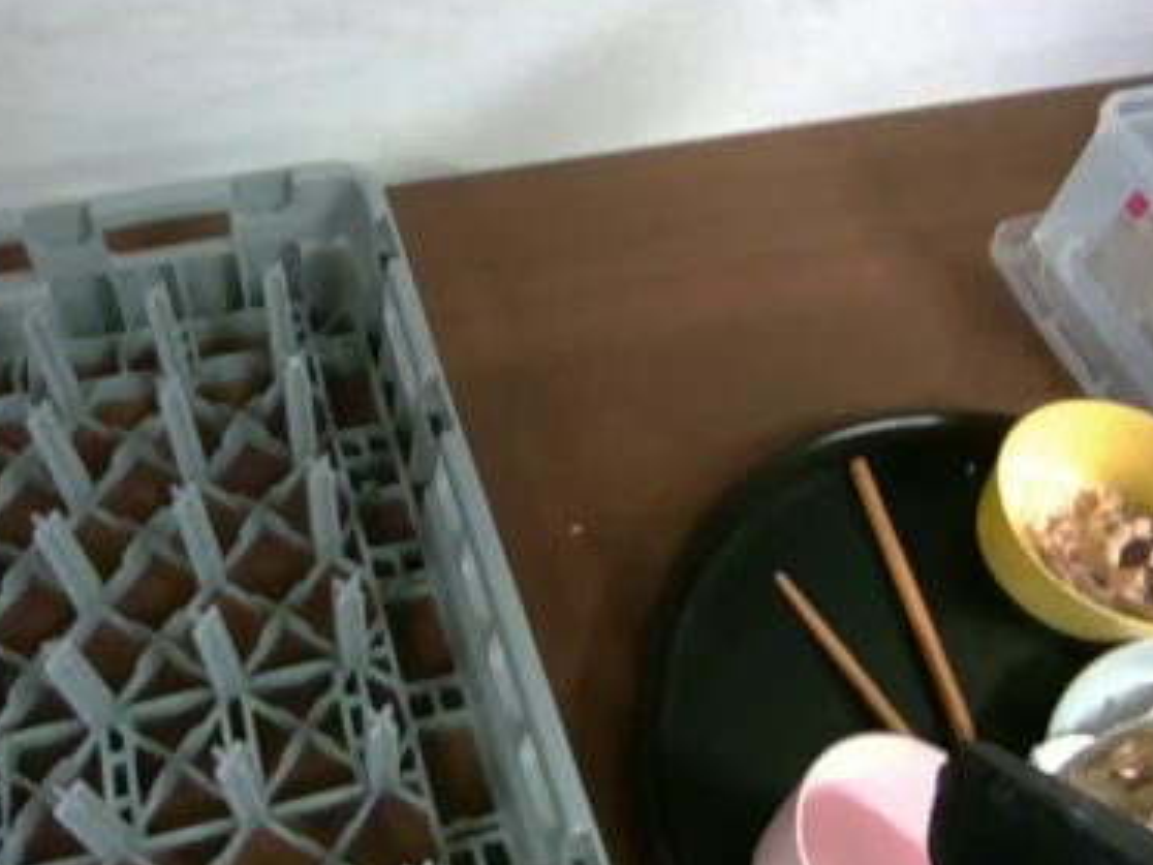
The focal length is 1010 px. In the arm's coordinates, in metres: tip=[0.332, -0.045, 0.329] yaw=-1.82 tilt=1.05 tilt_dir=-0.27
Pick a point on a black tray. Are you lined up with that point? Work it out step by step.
Black tray: at (748, 702)
Where the gripper would land, going straight down: below the picture
Error right in the picture ≈ 0.148 m
Error up in the picture ≈ 0.133 m
Picture right, in the arm's axes = (cos(yaw), sin(yaw)) = (cos(-1.82), sin(-1.82)) = (-0.247, -0.969)
Picture up, in the arm's axes = (-sin(yaw), cos(yaw)) = (0.969, -0.247)
Move = error right · picture right + error up · picture up = 0.148 · (-0.247, -0.969) + 0.133 · (0.969, -0.247) = (0.092, -0.176) m
Target = tip + move = (0.332, -0.045) + (0.092, -0.176) = (0.424, -0.221) m
Distance to move = √(0.092² + (-0.176)²) = 0.199 m
Lined up (within 0.02 m)? 0.199 ≥ 0.02, so no
